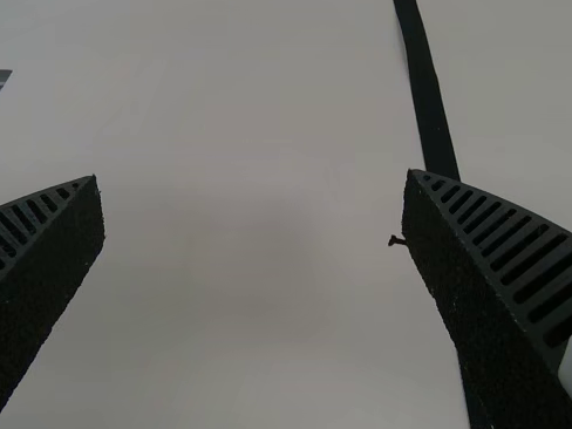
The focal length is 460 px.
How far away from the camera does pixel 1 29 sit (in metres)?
0.43

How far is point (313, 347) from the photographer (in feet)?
0.89

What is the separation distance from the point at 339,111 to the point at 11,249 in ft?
1.04

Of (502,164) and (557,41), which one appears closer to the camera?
(502,164)

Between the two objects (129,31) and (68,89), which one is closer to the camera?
(68,89)

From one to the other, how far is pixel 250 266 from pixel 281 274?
0.069ft

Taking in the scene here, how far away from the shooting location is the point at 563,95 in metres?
0.39

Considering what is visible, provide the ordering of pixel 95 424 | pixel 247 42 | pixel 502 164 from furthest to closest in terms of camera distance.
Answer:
pixel 247 42 → pixel 502 164 → pixel 95 424

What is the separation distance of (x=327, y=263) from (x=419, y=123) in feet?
0.49

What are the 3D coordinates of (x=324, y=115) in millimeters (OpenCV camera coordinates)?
(31, -81, 373)

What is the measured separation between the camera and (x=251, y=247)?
12.00 inches

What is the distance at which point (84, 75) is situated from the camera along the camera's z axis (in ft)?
1.30

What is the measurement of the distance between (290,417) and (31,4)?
46.8cm

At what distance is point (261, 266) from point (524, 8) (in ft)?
1.29

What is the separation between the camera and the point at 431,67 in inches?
16.05

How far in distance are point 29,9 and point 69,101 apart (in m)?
0.16

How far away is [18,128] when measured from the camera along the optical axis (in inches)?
14.18

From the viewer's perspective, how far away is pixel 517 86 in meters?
0.40

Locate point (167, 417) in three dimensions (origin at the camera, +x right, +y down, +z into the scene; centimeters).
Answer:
(-6.3, 10.8, 24.8)

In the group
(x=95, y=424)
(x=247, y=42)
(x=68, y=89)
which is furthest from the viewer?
(x=247, y=42)

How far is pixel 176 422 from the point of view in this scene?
9.73 inches

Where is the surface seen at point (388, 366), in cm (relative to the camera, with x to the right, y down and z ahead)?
(5.8, 8.6, 26.5)

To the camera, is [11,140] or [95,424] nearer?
[95,424]
